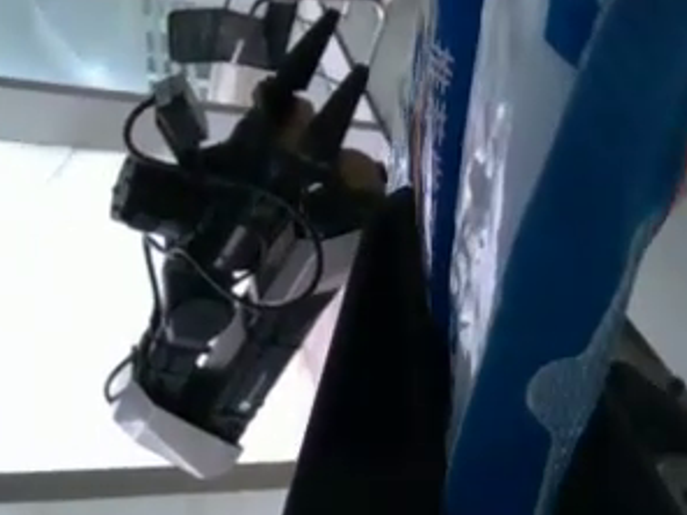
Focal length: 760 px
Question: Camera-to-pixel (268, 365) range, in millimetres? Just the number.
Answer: 673

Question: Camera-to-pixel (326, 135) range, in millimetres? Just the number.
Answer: 581

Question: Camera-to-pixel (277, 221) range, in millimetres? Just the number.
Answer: 595

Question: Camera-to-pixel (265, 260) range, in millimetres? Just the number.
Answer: 614

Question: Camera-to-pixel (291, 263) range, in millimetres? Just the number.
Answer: 615

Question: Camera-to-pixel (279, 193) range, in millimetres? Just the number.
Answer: 586

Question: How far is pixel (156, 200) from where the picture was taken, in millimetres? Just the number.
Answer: 582

